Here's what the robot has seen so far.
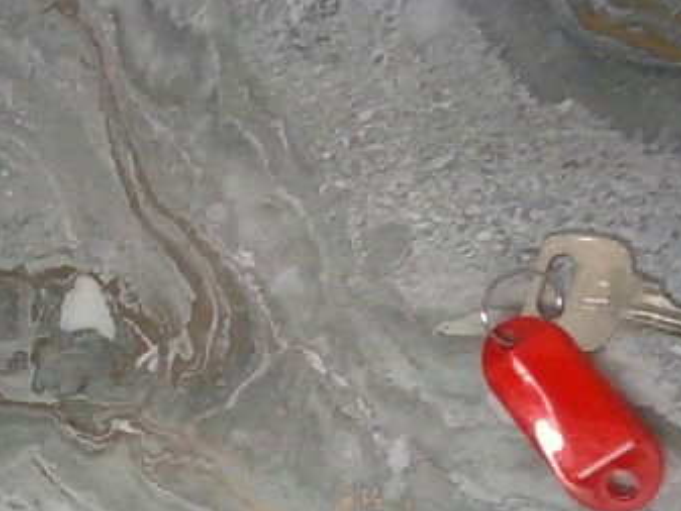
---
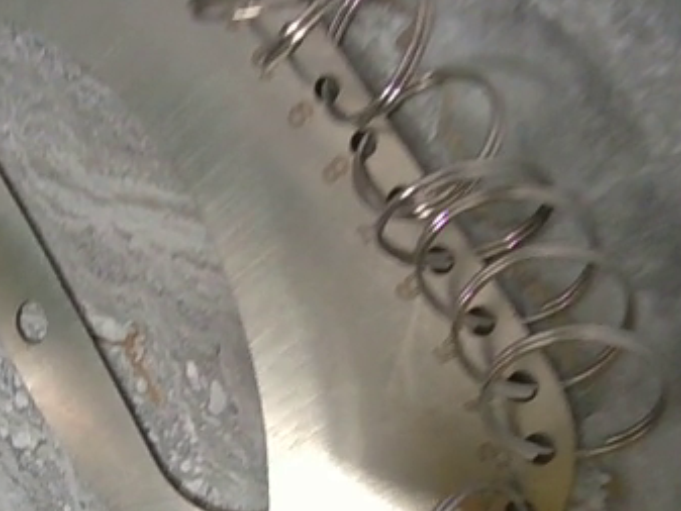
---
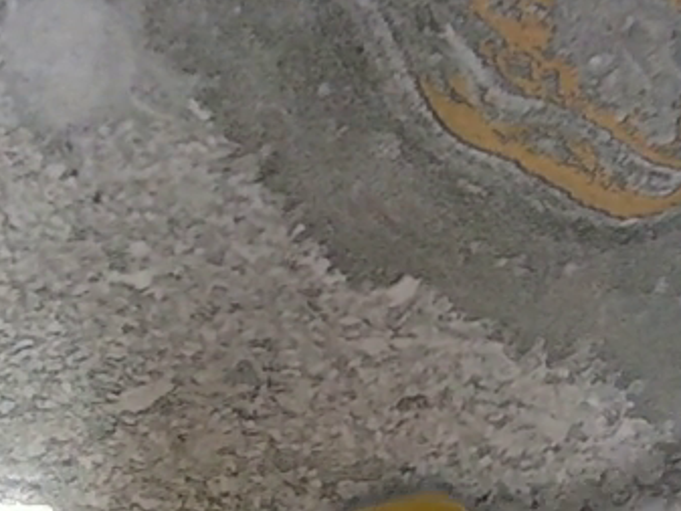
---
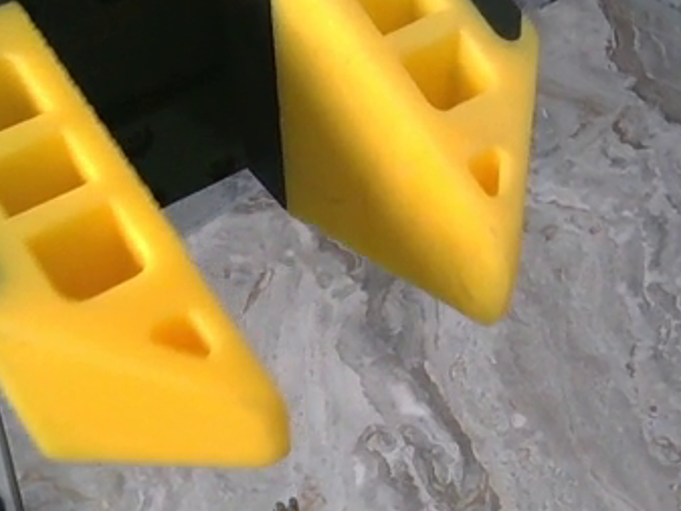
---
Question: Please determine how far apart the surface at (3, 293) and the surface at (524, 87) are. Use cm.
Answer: 7.2

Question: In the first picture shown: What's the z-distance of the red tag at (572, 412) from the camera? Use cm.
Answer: 17.1

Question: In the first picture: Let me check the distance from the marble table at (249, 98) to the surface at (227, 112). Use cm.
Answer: 0.7

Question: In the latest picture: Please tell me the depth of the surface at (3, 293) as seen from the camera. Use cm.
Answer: 8.3

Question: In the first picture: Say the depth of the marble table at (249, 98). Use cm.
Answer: 21.3

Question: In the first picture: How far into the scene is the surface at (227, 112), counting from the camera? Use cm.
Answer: 21.5

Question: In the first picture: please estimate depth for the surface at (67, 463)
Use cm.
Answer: 23.5

